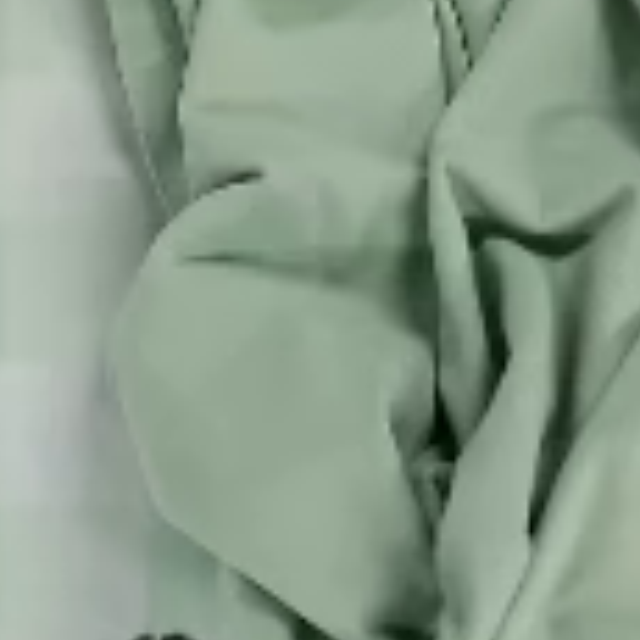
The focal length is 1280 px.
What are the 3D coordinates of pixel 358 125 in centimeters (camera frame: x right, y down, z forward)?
(1.0, -5.5, 36.9)

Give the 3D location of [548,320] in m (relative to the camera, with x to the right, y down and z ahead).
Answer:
(0.060, 0.000, 0.351)

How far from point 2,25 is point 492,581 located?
201mm

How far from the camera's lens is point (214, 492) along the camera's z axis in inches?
13.08

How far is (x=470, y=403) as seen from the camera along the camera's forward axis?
34.8cm

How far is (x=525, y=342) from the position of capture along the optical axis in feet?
1.141

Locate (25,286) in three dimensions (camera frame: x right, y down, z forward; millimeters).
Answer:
(-82, -10, 352)

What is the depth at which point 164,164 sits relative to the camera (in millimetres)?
358

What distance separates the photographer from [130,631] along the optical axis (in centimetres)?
34.6

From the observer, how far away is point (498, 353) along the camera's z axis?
35.4 centimetres

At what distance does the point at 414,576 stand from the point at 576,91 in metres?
0.141

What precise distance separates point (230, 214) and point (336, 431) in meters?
0.064

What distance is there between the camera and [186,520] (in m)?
0.331

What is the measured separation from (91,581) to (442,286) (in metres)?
0.126

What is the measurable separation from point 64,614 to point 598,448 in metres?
0.149

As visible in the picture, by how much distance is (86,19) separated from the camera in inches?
14.25

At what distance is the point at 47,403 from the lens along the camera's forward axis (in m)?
0.350

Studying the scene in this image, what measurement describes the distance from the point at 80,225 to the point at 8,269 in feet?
0.079
